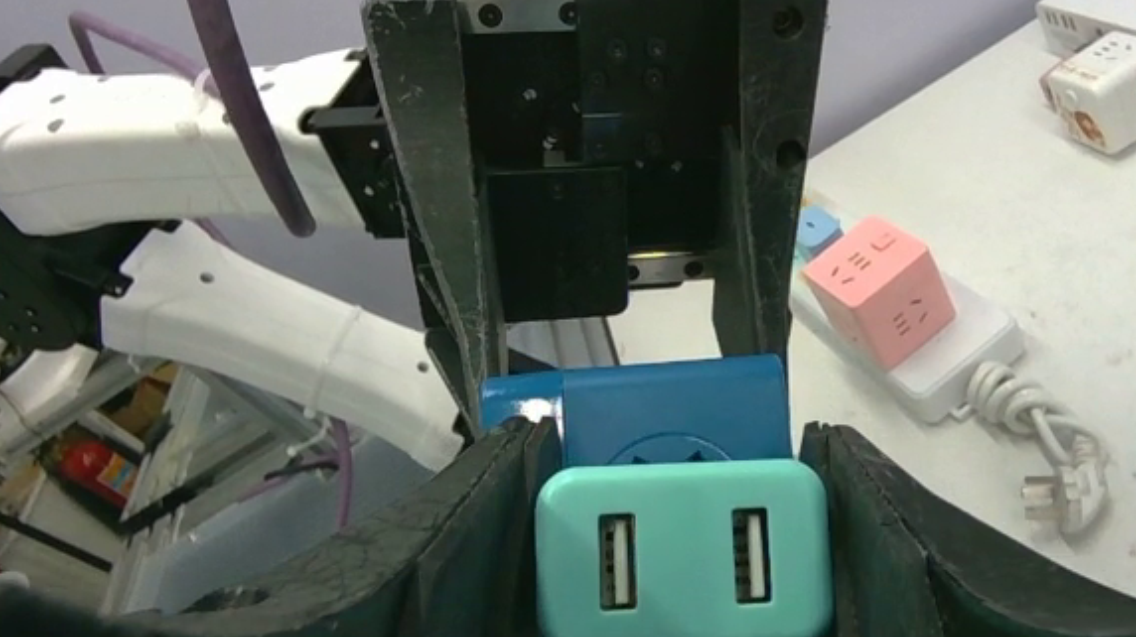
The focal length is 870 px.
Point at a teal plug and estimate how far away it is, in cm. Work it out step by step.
Location: (686, 542)
Edges: (536, 567), (828, 553)
Size in pixels = sqrt((828 - 536)^2 + (567 - 553)^2) = 292 px
Real size ≈ 3.9 cm
Depth = focal length * real size / size in pixels = 870 * 3.9 / 292 = 11.6 cm
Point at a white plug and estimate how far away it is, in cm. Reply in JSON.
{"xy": [1107, 90], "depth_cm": 56.3}
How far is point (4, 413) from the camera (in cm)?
122.0
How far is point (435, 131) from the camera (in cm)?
20.1
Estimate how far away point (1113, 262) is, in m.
0.540
